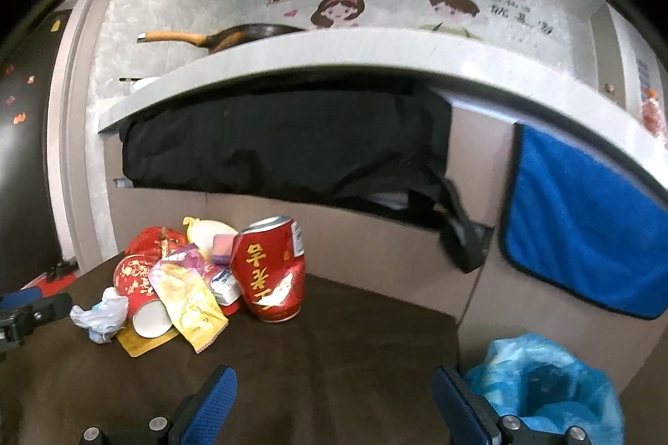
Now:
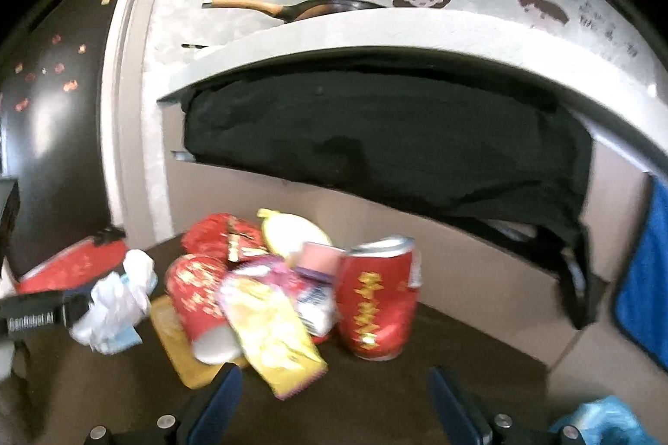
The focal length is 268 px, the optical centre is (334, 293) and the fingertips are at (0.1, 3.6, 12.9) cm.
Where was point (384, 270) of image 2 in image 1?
[267, 241]
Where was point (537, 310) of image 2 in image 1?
[428, 267]
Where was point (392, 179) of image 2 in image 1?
[285, 176]
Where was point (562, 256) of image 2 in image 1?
[438, 213]
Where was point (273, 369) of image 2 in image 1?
[191, 330]
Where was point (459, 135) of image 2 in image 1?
[333, 130]
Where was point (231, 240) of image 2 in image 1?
[162, 244]
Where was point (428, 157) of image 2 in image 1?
[310, 154]
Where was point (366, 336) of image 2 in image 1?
[262, 299]
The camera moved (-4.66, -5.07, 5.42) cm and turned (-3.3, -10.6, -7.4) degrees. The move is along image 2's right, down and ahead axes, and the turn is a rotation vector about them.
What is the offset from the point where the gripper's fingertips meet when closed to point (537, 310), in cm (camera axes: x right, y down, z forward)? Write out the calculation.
In image 1: (428, 267)
Lens distortion: too large to triangulate
Depth ≈ 23.2 cm
Right of the camera ≈ 22.4 cm
Down from the camera ≈ 1.9 cm
Offset = (right, down, depth) - fingertips = (22.4, 1.9, 23.2) - (0.1, 3.6, 12.9) = (22.3, -1.7, 10.3) cm
Is that point where the fingertips would close? no
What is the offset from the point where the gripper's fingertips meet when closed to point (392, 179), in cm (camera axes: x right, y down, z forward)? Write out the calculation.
In image 1: (285, 176)
Lens distortion: too large to triangulate
Depth ≈ 26.1 cm
Right of the camera ≈ 6.2 cm
Down from the camera ≈ -12.1 cm
Offset = (right, down, depth) - fingertips = (6.2, -12.1, 26.1) - (0.1, 3.6, 12.9) = (6.1, -15.7, 13.2) cm
Is that point where the fingertips would close? no
